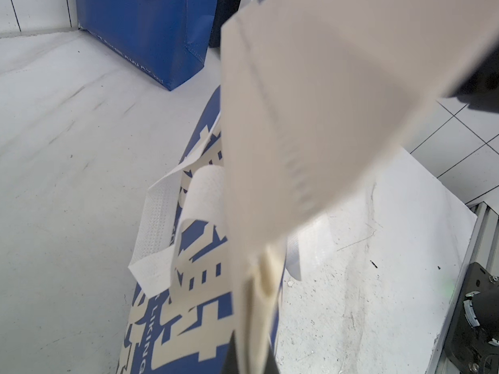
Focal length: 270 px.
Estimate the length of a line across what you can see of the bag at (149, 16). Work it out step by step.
True size: about 21.4 cm
Opposite edges: (78, 16), (213, 16)
Apparent size = 213 - 78 = 135 px
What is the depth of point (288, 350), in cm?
29.4
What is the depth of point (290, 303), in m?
0.33
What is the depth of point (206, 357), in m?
0.10
